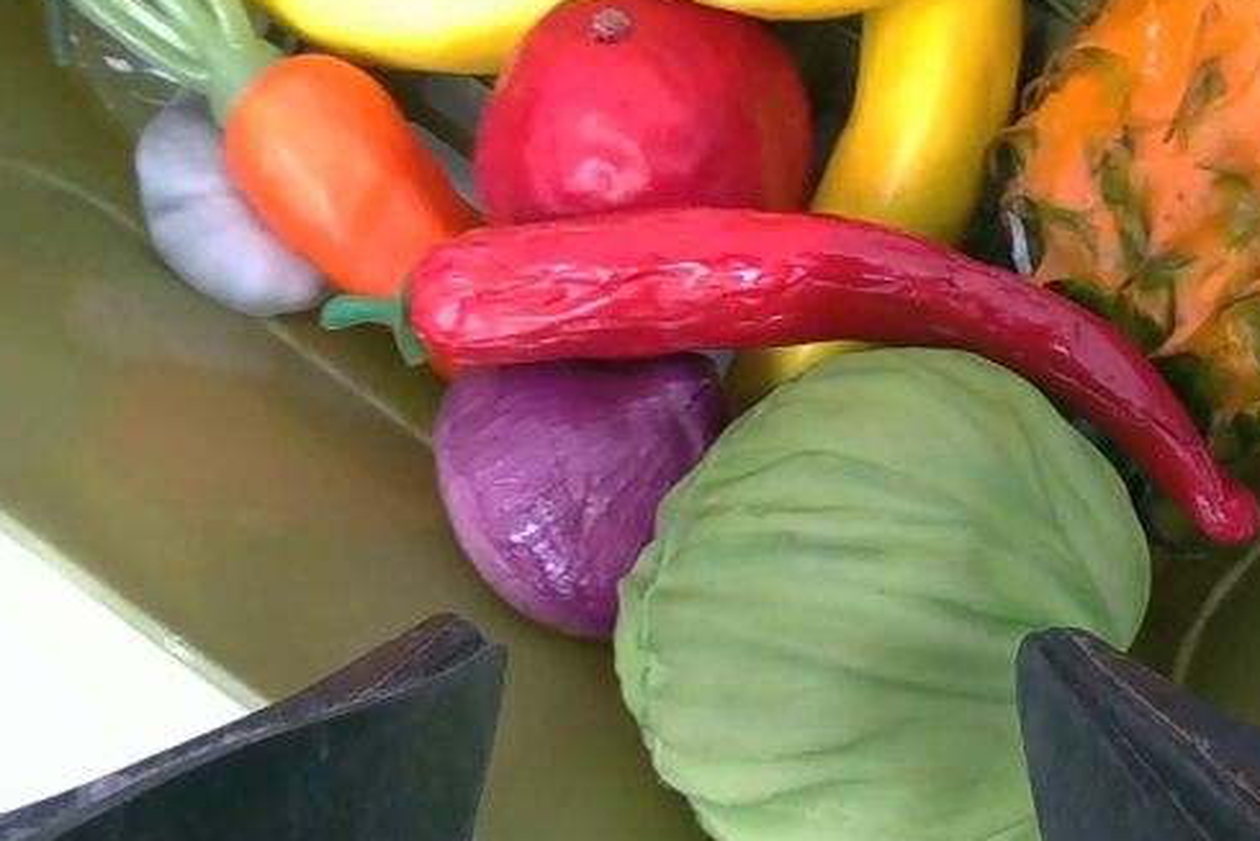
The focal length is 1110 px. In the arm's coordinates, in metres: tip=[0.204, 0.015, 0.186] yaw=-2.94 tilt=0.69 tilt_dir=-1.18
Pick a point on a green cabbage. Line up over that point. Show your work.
Green cabbage: pixel (891, 623)
Going straight down, the gripper lands at: (777, 607)
Gap right in the image ~ 0.017 m
Gap up in the image ~ -0.001 m
Image right, in the arm's axes = (cos(yaw), sin(yaw)) = (cos(-2.94), sin(-2.94)) = (-0.980, -0.200)
Image up, in the arm's axes = (-sin(yaw), cos(yaw)) = (0.200, -0.980)
Move = gap right * image right + gap up * image up = 0.017 * (-0.980, -0.200) + (-0.001) * (0.200, -0.980) = (-0.017, -0.002) m
Target = tip + move = (0.204, 0.015) + (-0.017, -0.002) = (0.187, 0.013) m
Length of the move = sqrt((-0.017)**2 + (-0.002)**2) = 0.017 m
Lined up to begin with (within 0.02 m)? 0.017 < 0.02, so yes
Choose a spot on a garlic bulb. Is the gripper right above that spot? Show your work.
Garlic bulb: pixel (204, 225)
Going straight down, the gripper lands at: (777, 607)
Gap right in the image ~ -0.147 m
Gap up in the image ~ 0.061 m
Image right, in the arm's axes = (cos(yaw), sin(yaw)) = (cos(-2.94), sin(-2.94)) = (-0.980, -0.200)
Image up, in the arm's axes = (-sin(yaw), cos(yaw)) = (0.200, -0.980)
Move = gap right * image right + gap up * image up = -0.147 * (-0.980, -0.200) + 0.061 * (0.200, -0.980) = (0.156, -0.030) m
Target = tip + move = (0.204, 0.015) + (0.156, -0.030) = (0.360, -0.015) m
Length of the move = sqrt(0.156**2 + (-0.030)**2) = 0.159 m
Lined up (within 0.02 m)? 0.159 >= 0.02, so no
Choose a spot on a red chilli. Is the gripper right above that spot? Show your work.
Red chilli: pixel (801, 289)
Going straight down, the gripper lands at: (777, 607)
Gap right in the image ~ -0.003 m
Gap up in the image ~ 0.047 m
Image right, in the arm's axes = (cos(yaw), sin(yaw)) = (cos(-2.94), sin(-2.94)) = (-0.980, -0.200)
Image up, in the arm's axes = (-sin(yaw), cos(yaw)) = (0.200, -0.980)
Move = gap right * image right + gap up * image up = -0.003 * (-0.980, -0.200) + 0.047 * (0.200, -0.980) = (0.012, -0.045) m
Target = tip + move = (0.204, 0.015) + (0.012, -0.045) = (0.216, -0.030) m
Length of the move = sqrt(0.012**2 + (-0.045)**2) = 0.047 m
Lined up (within 0.02 m)? 0.047 >= 0.02, so no
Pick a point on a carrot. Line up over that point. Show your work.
Carrot: pixel (322, 150)
Going straight down, the gripper lands at: (777, 607)
Gap right in the image ~ -0.115 m
Gap up in the image ~ 0.077 m
Image right, in the arm's axes = (cos(yaw), sin(yaw)) = (cos(-2.94), sin(-2.94)) = (-0.980, -0.200)
Image up, in the arm's axes = (-sin(yaw), cos(yaw)) = (0.200, -0.980)
Move = gap right * image right + gap up * image up = -0.115 * (-0.980, -0.200) + 0.077 * (0.200, -0.980) = (0.128, -0.052) m
Target = tip + move = (0.204, 0.015) + (0.128, -0.052) = (0.332, -0.037) m
Length of the move = sqrt(0.128**2 + (-0.052)**2) = 0.138 m
Lined up to begin with (within 0.02 m)? 0.138 >= 0.02, so no
